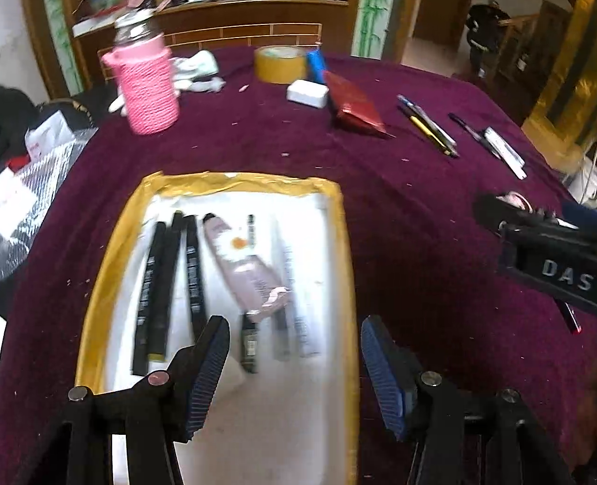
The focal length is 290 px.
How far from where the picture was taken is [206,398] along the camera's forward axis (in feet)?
0.268

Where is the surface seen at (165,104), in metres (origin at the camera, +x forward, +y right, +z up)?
(0.339, -0.184, 0.193)

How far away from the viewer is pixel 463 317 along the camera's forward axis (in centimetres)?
23.7

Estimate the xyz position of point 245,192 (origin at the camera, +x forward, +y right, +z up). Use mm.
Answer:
(266, -49, 48)

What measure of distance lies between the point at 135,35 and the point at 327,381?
42.1cm

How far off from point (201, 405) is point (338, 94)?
42.5 cm

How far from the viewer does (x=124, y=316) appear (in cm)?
19.9

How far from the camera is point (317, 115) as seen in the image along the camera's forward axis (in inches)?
16.01

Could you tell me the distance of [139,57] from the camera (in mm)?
261

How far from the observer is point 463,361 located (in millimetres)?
212

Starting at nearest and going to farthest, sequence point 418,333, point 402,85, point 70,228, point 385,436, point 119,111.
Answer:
1. point 385,436
2. point 418,333
3. point 70,228
4. point 119,111
5. point 402,85

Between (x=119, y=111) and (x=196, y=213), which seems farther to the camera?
(x=119, y=111)

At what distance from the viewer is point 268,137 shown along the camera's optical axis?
1.194ft

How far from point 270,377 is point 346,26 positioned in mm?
1267

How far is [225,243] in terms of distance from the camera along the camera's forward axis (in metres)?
0.235

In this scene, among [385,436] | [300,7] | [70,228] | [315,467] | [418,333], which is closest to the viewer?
[315,467]

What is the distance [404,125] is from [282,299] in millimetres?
360

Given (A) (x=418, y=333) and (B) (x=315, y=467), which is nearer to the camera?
(B) (x=315, y=467)

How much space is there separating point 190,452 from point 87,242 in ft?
0.763

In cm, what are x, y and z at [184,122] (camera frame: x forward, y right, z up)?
(38.0, -16.8, 18.0)

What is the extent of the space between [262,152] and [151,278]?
0.675 ft

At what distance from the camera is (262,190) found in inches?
10.40

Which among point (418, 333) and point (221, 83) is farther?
point (221, 83)
